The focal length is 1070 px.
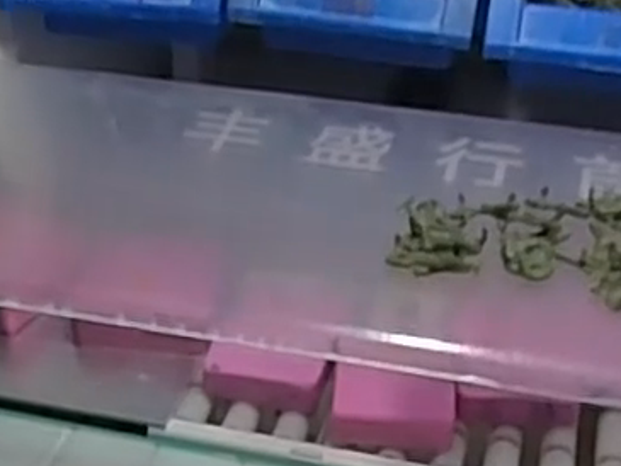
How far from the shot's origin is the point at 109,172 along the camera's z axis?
501 mm

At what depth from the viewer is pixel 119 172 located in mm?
498

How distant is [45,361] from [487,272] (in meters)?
0.238

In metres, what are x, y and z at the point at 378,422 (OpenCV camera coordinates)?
(0.029, 0.081, 0.455)

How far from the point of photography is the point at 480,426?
46.6 centimetres

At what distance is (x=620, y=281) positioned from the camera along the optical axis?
38.4 cm

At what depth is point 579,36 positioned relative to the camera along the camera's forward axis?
494 millimetres

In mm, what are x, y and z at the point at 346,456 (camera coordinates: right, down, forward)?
(15, 96, 461)

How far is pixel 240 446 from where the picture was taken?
46.0cm

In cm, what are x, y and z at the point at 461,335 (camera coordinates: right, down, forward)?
(5.5, 3.7, 38.8)

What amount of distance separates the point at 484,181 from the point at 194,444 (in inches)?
6.59

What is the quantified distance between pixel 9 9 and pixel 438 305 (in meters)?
0.305

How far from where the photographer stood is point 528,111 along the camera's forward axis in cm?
73.0

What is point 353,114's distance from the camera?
1.628ft

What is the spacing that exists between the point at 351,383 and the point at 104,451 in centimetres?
10.9

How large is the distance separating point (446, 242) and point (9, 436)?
8.12 inches

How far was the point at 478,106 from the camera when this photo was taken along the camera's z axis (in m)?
0.740

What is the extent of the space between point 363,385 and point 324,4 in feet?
0.613
